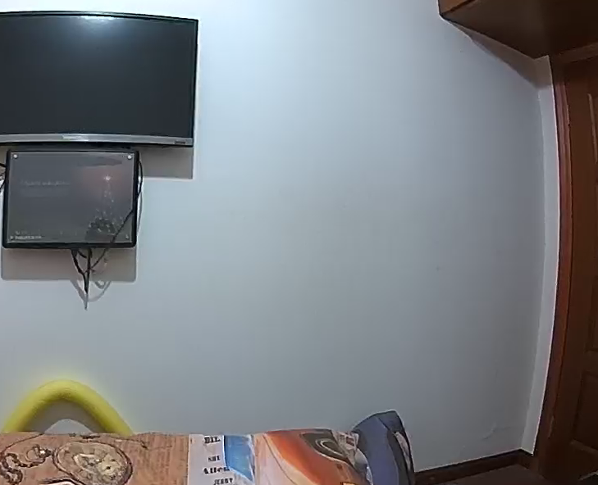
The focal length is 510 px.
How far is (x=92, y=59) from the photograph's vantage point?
1.369 meters

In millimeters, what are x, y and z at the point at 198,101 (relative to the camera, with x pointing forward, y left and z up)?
(1577, 309, 465)

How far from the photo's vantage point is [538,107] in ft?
7.538

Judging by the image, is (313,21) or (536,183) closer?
(313,21)

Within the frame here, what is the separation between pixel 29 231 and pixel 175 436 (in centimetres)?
79.7

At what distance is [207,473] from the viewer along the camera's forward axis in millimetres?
725

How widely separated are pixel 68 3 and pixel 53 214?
0.729 m

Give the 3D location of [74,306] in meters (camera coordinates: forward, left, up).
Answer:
(1.392, 0.667, -0.178)

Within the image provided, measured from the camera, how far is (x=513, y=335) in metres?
2.178

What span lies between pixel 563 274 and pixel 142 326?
6.115 feet

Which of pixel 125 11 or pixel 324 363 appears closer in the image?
pixel 125 11

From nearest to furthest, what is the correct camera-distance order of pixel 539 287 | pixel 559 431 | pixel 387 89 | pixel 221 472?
pixel 221 472 → pixel 387 89 → pixel 559 431 → pixel 539 287

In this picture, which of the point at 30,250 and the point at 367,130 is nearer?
the point at 30,250

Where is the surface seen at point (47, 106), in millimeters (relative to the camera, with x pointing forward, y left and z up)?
(1308, 702, 429)

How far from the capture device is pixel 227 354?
5.219 ft

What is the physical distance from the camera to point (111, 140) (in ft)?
4.550

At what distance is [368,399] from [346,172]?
0.837 metres

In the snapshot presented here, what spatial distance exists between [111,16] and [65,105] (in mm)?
333

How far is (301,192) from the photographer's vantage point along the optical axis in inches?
67.55

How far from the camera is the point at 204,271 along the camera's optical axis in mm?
1568

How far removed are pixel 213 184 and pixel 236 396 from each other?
2.284ft

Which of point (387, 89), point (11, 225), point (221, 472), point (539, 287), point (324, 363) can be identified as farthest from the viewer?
point (539, 287)

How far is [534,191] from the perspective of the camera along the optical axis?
7.379ft
